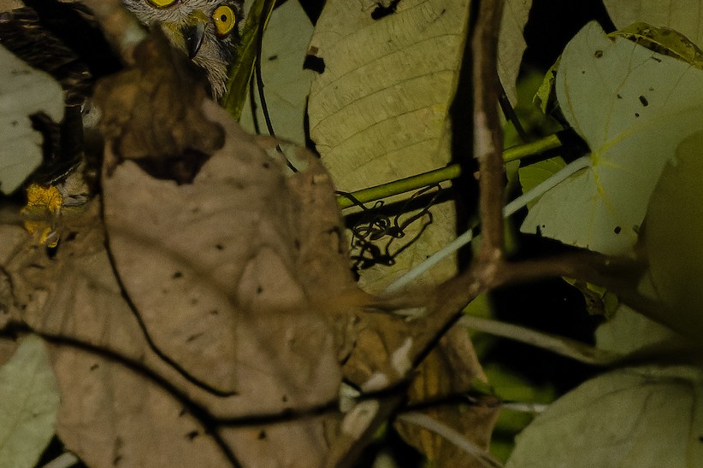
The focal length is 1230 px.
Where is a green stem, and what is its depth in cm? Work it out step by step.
Pixel: (439, 174)
Endpoints: (339, 203), (560, 142)
Apparent span = √((560 - 339)² + (203 - 142)²) = 229 px
Actual span ≈ 8.0 cm
Distance from the camera = focal length · actual span / apparent span = 1230 · 8.0 / 229 = 43.0 cm
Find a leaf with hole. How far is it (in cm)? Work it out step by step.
Pixel: (622, 135)
Endpoints: (575, 244), (654, 53)
Apparent span = √((654 - 575)² + (244 - 53)²) = 207 px
Actual span ≈ 6.7 cm
Distance from the camera = focal length · actual span / apparent span = 1230 · 6.7 / 207 = 39.8 cm
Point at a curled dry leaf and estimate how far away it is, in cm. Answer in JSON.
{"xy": [182, 300], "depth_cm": 35.3}
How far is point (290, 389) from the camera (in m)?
0.358
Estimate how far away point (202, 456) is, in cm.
35.4
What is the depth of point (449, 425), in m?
0.386
